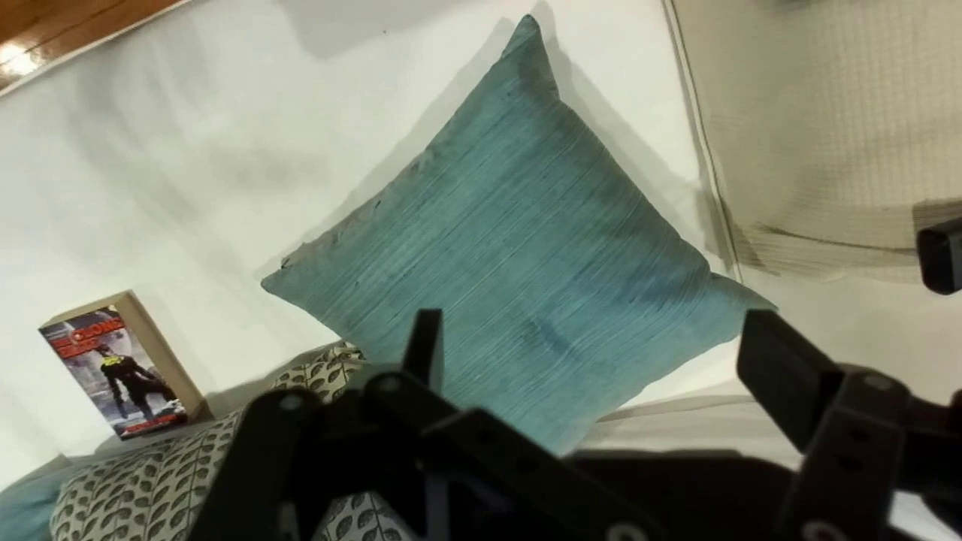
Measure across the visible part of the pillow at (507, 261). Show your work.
True span: about 31.0 cm
Endpoints: (410, 164), (639, 391)
Apparent span = sqrt((639 - 410)^2 + (391 - 164)^2) = 322 px
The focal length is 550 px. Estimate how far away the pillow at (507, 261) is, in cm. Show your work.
Distance = focal length * true span / apparent span = 550 * 31.0 / 322 = 53.0 cm
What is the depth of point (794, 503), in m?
0.074
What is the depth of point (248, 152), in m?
0.591
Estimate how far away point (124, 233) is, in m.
0.628
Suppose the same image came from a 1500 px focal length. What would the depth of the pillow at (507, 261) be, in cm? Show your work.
Distance = focal length * true span / apparent span = 1500 * 31.0 / 322 = 144.4 cm
